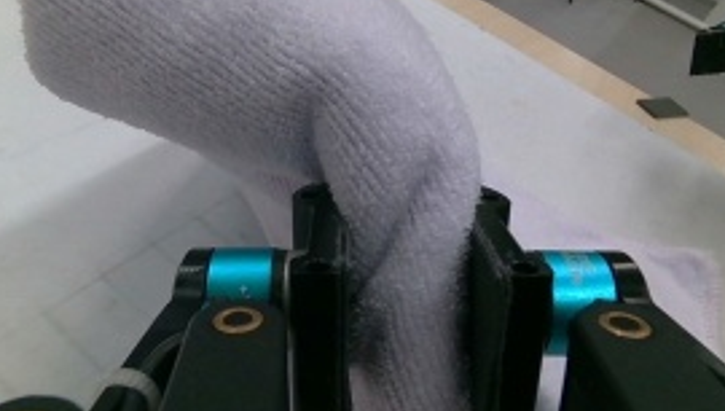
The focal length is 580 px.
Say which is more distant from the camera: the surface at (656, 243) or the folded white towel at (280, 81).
The surface at (656, 243).
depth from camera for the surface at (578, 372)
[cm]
Approximately 7.1 centimeters.
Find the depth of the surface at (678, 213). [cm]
Approximately 31.4 centimeters.
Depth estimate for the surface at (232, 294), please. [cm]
Approximately 8.1 centimeters.
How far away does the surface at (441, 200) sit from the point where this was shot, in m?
Approximately 0.089 meters.
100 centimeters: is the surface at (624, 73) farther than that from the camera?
Yes.
